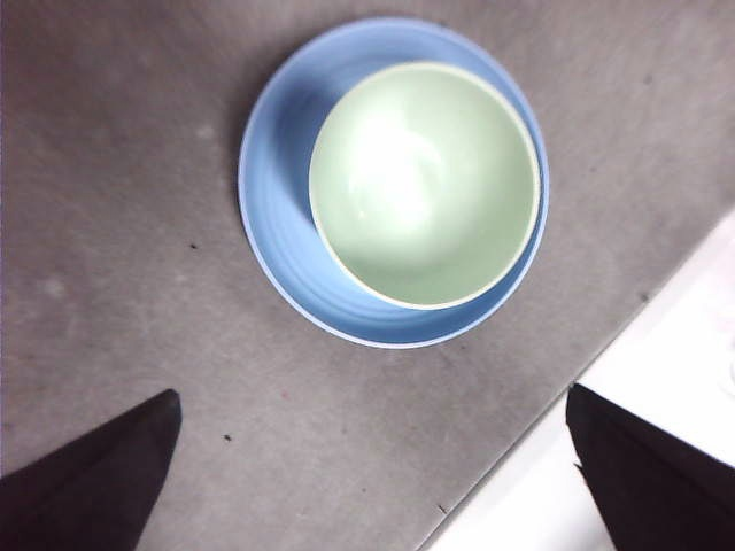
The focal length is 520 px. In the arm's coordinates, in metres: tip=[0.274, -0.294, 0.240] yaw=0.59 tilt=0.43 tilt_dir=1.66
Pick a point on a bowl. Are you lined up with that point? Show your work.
Bowl: pixel (423, 184)
Spot straight below the gripper: (305, 327)
Error right in the picture ≈ 0.078 m
Error up in the picture ≈ 0.095 m
Picture right, in the arm's axes = (cos(yaw), sin(yaw)) = (cos(0.59), sin(0.59)) = (0.831, 0.556)
Picture up, in the arm's axes = (-sin(yaw), cos(yaw)) = (-0.556, 0.831)
Move = error right · picture right + error up · picture up = 0.078 · (0.831, 0.556) + 0.095 · (-0.556, 0.831) = (0.012, 0.122) m
New position = tip + move = (0.274, -0.294) + (0.012, 0.122) = (0.286, -0.172) m
Length of the move = √(0.012² + 0.122²) = 0.123 m
Lined up (within 0.02 m)? 0.123 ≥ 0.02, so no
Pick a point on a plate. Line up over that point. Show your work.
Plate: pixel (276, 172)
Spot straight below the gripper: (305, 327)
Error right in the picture ≈ -0.019 m
Error up in the picture ≈ 0.097 m
Picture right, in the arm's axes = (cos(yaw), sin(yaw)) = (cos(0.59), sin(0.59)) = (0.831, 0.556)
Picture up, in the arm's axes = (-sin(yaw), cos(yaw)) = (-0.556, 0.831)
Move = error right · picture right + error up · picture up = -0.019 · (0.831, 0.556) + 0.097 · (-0.556, 0.831) = (-0.070, 0.070) m
New position = tip + move = (0.274, -0.294) + (-0.070, 0.070) = (0.204, -0.224) m
Length of the move = √((-0.070)² + 0.070²) = 0.099 m
Lined up before the move (within 0.02 m)? 0.099 ≥ 0.02, so no
